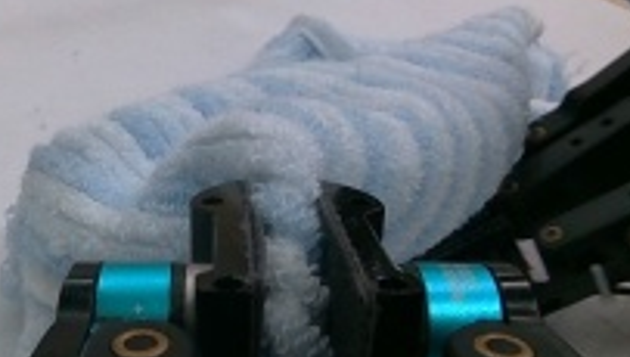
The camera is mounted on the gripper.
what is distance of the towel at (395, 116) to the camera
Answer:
Depth: 17.9cm.
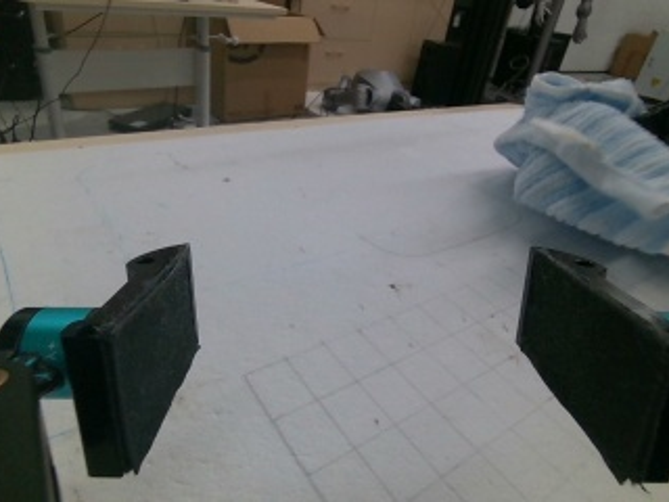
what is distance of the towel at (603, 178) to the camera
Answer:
Depth: 28.4cm.
